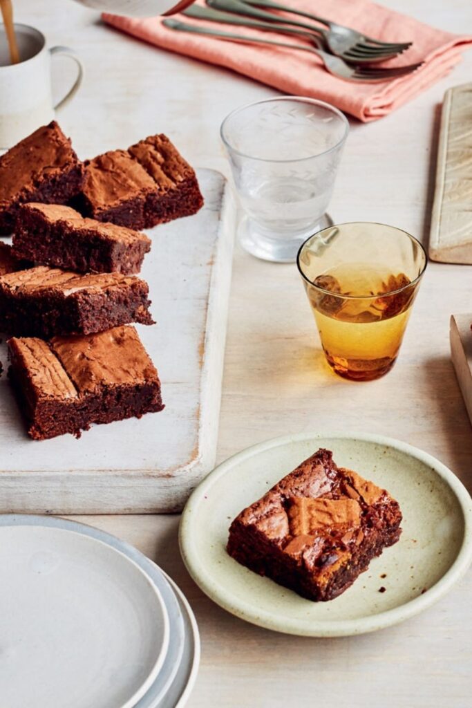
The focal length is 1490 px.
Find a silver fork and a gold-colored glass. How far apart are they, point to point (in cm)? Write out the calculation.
Silver fork: at (326, 57), depth ≈ 109.2 cm
Gold-colored glass: at (361, 293), depth ≈ 84.1 cm
Gap across the image ≈ 18.3 cm
Depth gap = 109.2 - 84.1 = 25.1 cm
Total distance = √(gap across the image² + depth gap²) = √(18.3² + 25.1²) = 31.1 cm
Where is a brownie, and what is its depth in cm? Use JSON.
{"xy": [316, 528], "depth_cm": 70.2}
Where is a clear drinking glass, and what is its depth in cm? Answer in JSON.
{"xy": [283, 170], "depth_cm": 91.6}
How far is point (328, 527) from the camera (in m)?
0.702
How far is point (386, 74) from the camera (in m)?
1.075
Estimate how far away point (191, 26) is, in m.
1.152
